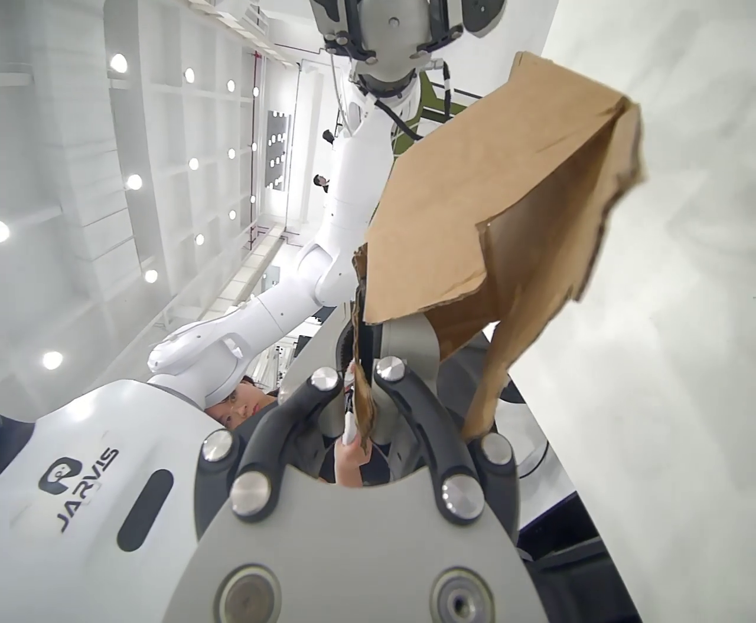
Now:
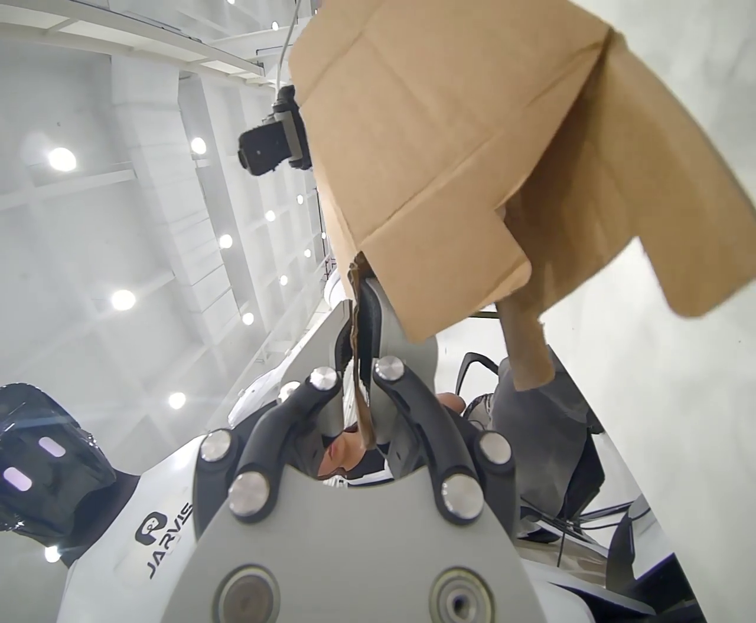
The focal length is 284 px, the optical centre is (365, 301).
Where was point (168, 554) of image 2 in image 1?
[85, 504]
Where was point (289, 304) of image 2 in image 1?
[203, 267]
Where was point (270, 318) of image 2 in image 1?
[177, 279]
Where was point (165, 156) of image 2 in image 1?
[74, 66]
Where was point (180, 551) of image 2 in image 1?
[101, 502]
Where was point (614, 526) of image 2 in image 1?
hidden
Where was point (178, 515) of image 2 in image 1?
[97, 461]
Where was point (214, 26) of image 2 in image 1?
out of view
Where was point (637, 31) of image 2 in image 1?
[613, 61]
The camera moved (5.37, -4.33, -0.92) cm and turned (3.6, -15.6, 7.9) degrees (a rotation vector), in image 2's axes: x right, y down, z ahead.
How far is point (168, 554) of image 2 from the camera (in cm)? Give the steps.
In image 1: (85, 504)
Lens distortion: too large to triangulate
Depth ≈ 26.2 cm
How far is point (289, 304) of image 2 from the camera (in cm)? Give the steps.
In image 1: (203, 267)
Lens distortion: small
Corrected for the turn = (203, 267) rotated by (-3.6, 15.6, -7.9) degrees = (292, 303)
Shift in x = 292 - 289 = 3 px, too small to triangulate
Depth ≈ 643.2 cm
